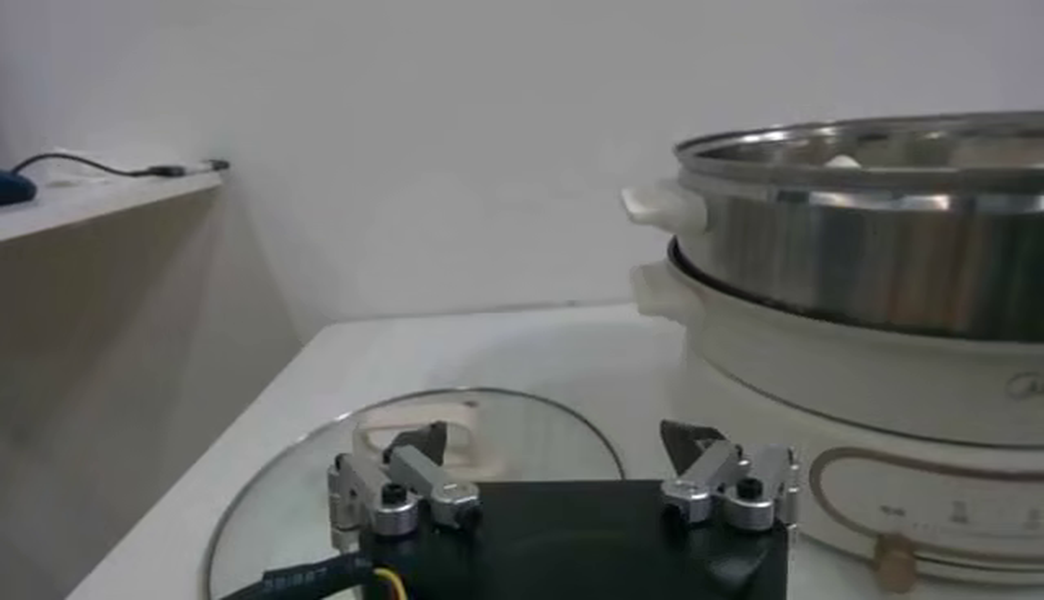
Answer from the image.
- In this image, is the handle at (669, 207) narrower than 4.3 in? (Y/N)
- Y.
